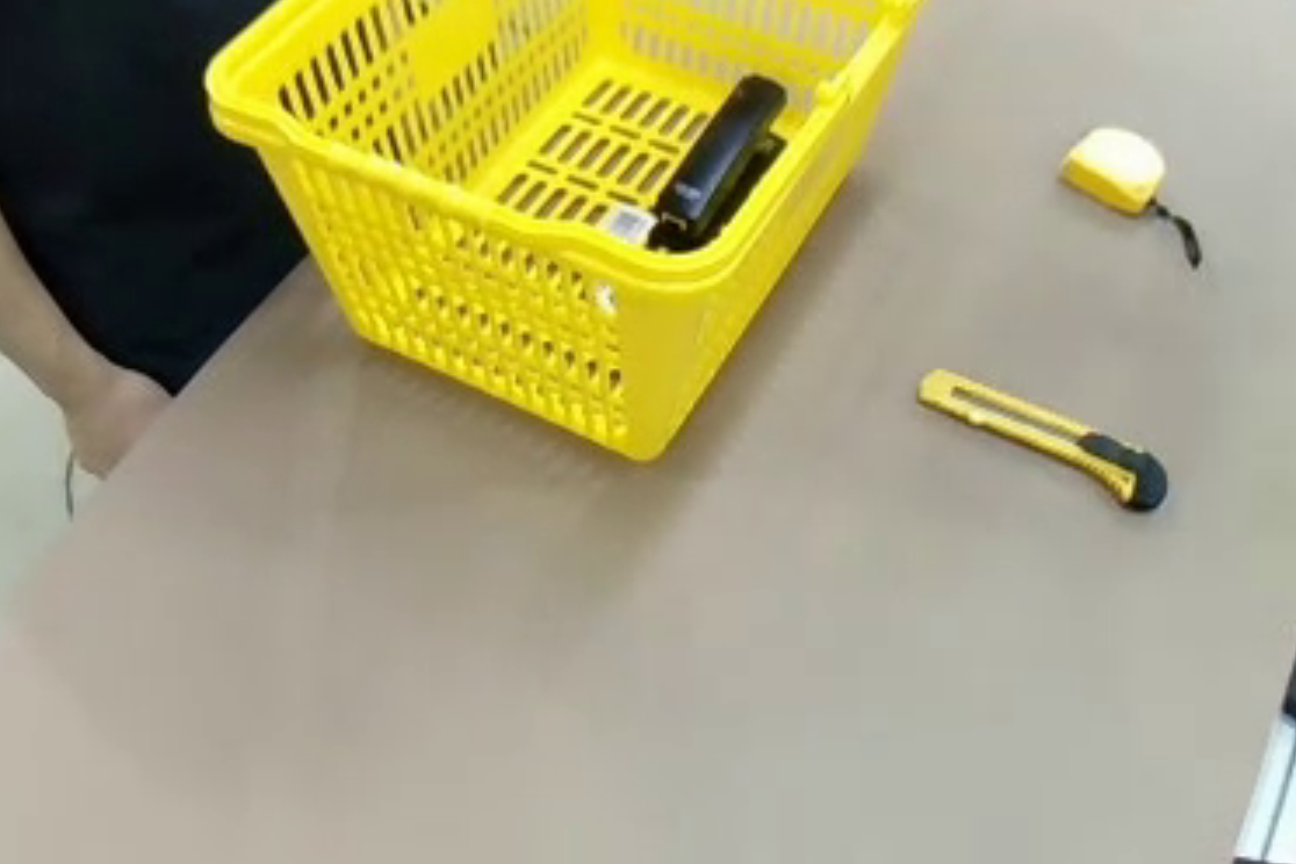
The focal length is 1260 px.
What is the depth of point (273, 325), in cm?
67.2
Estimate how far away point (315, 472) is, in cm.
62.9
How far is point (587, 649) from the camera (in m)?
0.592
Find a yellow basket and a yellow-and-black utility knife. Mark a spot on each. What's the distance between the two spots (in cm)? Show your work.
Yellow basket: at (496, 71), depth ≈ 68.4 cm
Yellow-and-black utility knife: at (1099, 454), depth ≈ 65.1 cm
Offset across the image ≈ 40.3 cm
Depth offset = 68.4 - 65.1 = 3.3 cm
Distance = sqrt(offset across the image^2 + depth offset^2) = sqrt(40.3^2 + 3.3^2) = 40.4 cm
